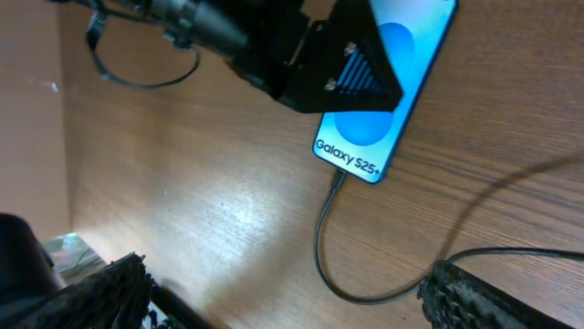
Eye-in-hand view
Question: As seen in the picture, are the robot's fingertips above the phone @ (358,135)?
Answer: no

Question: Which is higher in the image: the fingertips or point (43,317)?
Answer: the fingertips

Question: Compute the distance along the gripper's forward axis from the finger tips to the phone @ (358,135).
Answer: about 18.3 cm

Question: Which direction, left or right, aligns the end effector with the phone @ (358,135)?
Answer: right

